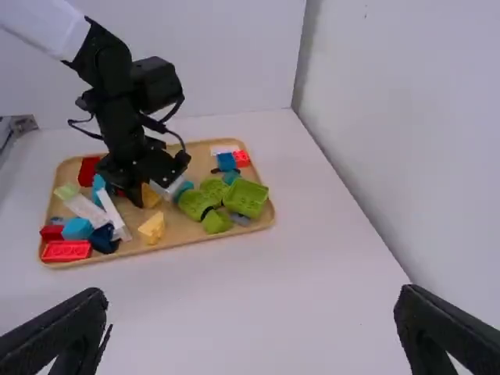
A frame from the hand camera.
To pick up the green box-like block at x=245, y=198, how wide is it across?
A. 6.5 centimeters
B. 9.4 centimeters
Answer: A
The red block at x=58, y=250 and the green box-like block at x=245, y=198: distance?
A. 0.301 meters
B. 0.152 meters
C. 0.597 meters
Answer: A
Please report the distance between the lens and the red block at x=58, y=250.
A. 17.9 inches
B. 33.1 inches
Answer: A
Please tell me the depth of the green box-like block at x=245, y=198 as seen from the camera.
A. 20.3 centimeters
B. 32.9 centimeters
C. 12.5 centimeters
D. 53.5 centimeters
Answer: D
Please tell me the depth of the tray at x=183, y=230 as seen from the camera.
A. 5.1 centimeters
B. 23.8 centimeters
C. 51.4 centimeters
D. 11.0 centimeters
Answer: C
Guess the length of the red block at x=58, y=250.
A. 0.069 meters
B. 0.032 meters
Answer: A
